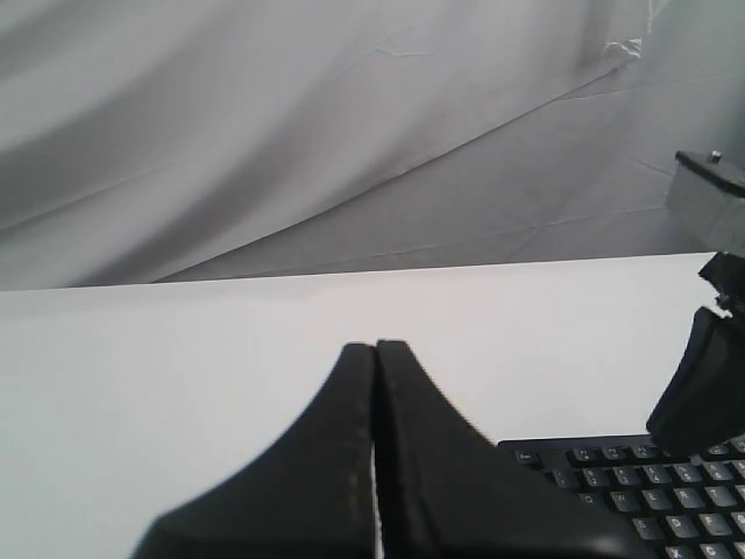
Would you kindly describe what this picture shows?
The picture shows a largely empty white table with a black keyboard in the lower right corner, dark gripper parts in the foreground and a wrinkled grey sheet behind the table.
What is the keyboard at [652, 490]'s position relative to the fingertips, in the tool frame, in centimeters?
11.9 cm right, 11.0 cm down and 9.6 cm forward
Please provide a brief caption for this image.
Black keyboard on a white table
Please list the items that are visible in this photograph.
A white tabletop, a black keyboard, dark gripper parts, a grey sheet-like backdrop and a partly visible grey object at the right edge are in view.
